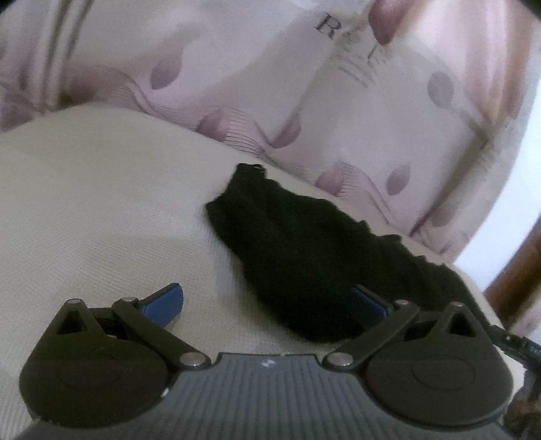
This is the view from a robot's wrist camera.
[request] Find a cream woven cover. Give the pixel, then the depth in cm. Not visible? Then just say can't see it.
[reply] (101, 210), 18.3 cm
